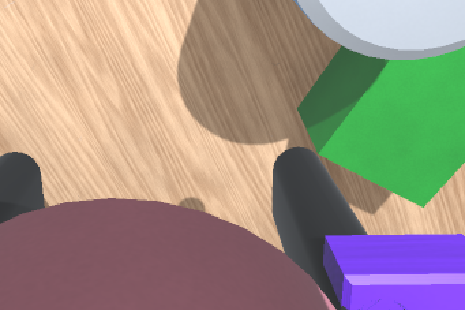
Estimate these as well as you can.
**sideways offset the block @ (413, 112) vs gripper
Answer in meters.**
Something like 0.103 m to the right.

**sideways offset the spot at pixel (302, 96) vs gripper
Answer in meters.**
Something like 0.066 m to the right.

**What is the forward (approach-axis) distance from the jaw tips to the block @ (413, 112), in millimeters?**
81 mm in the pointing direction.

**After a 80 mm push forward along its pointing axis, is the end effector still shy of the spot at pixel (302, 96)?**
yes

